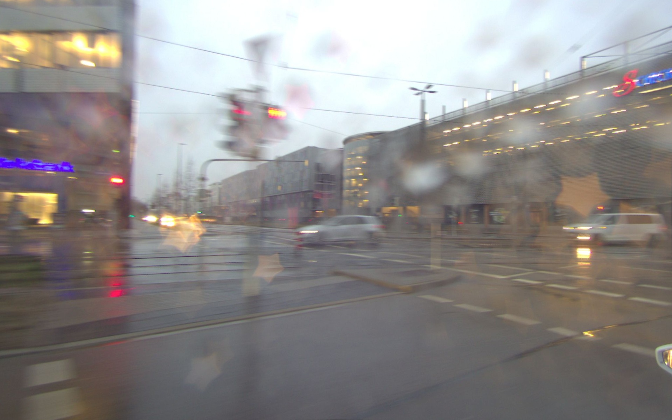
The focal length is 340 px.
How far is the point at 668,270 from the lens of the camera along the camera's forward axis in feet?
30.0

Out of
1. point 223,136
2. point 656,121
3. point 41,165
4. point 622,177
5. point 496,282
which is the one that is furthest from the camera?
point 622,177

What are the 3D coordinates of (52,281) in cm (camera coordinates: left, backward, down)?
(554, -668, 129)

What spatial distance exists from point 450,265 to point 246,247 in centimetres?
584

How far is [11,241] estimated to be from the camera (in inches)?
680

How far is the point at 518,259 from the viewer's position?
10.9 m

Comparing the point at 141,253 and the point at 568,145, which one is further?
the point at 568,145

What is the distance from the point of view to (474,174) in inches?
2648

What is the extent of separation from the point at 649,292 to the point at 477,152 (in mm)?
76352

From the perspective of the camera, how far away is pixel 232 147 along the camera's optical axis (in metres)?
5.85

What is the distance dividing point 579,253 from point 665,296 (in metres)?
17.5

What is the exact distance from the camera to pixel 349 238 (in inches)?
676

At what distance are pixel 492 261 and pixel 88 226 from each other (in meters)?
30.9

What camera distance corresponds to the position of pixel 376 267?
8.33m

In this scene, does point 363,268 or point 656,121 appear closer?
point 363,268

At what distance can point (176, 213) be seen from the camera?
36231 millimetres

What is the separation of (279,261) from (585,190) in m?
55.4

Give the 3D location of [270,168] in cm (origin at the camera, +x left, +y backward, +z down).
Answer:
(118, -592, -72)

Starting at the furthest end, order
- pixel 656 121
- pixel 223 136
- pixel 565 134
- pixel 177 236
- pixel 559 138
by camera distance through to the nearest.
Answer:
pixel 559 138 → pixel 565 134 → pixel 656 121 → pixel 177 236 → pixel 223 136

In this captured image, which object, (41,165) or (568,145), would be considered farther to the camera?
(568,145)

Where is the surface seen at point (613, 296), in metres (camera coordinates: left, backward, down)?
(-5.06, -6.34, 1.48)

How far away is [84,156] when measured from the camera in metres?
28.3

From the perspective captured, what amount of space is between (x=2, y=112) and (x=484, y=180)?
66221 millimetres
